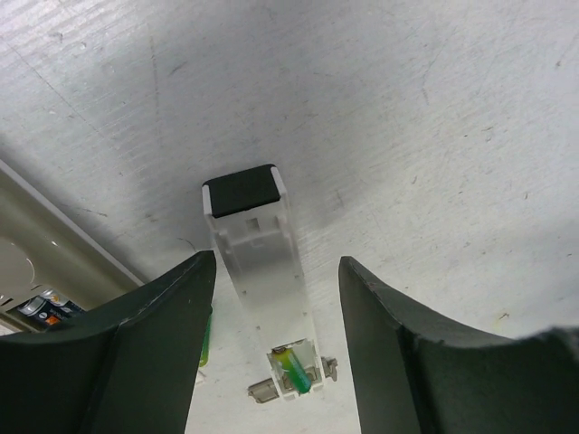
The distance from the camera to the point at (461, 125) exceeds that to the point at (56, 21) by 2 inches.
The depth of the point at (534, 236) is 8 inches.
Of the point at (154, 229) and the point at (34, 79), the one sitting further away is the point at (154, 229).
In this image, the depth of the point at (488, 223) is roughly 8 inches.
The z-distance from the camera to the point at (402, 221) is 7 inches.
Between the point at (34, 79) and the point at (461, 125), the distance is 6 inches.
